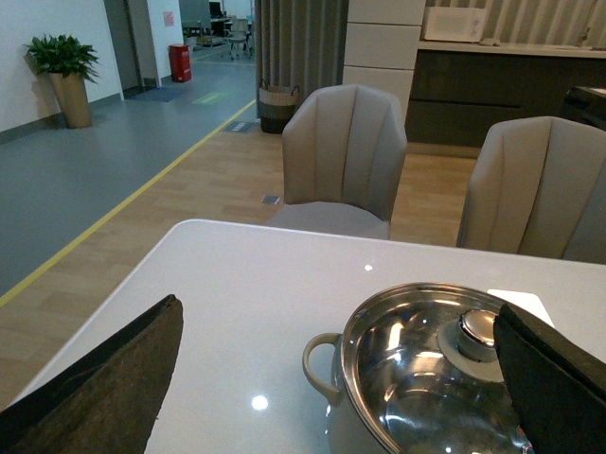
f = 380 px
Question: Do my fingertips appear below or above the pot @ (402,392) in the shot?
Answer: Above.

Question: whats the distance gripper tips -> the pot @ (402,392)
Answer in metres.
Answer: Roughly 0.38 m.

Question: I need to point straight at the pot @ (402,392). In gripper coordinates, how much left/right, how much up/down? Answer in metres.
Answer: Right by 0.11 m, down by 0.30 m.

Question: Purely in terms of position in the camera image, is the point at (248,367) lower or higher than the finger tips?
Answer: Lower.

